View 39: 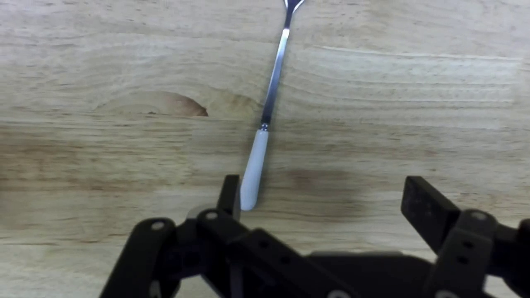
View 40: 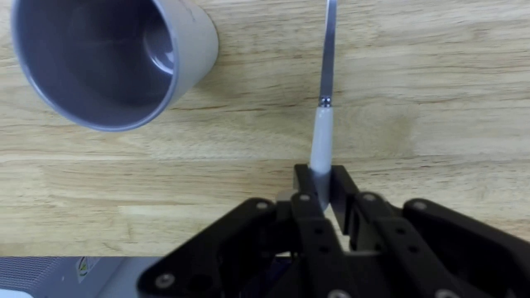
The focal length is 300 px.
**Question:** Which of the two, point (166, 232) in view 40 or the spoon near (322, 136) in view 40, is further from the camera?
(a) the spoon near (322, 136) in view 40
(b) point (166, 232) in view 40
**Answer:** b

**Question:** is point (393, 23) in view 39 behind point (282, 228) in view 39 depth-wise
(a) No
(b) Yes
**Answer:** a

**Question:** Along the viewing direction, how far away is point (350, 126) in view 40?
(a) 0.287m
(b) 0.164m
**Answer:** a

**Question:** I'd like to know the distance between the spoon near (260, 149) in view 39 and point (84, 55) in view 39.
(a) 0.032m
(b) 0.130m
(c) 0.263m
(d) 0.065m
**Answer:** b

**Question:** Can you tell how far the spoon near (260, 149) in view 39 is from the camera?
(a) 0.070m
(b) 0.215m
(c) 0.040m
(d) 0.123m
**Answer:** b

